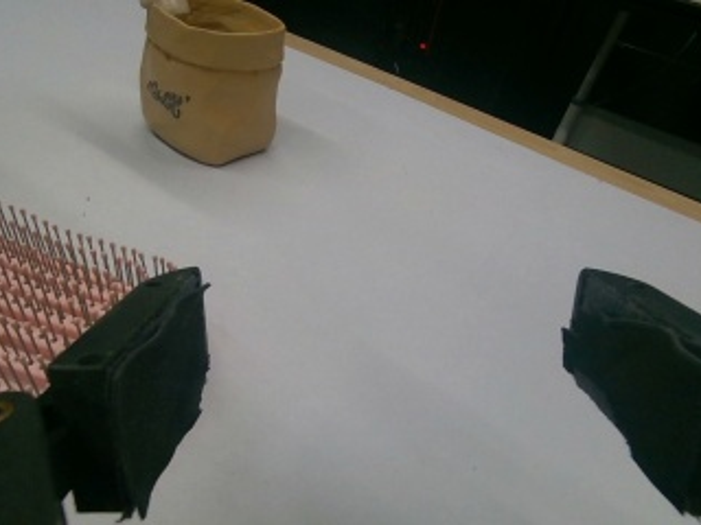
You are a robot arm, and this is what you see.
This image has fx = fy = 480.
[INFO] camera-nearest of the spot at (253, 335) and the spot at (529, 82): the spot at (253, 335)
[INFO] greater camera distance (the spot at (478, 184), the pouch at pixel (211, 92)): the spot at (478, 184)
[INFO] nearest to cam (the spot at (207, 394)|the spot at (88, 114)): the spot at (207, 394)
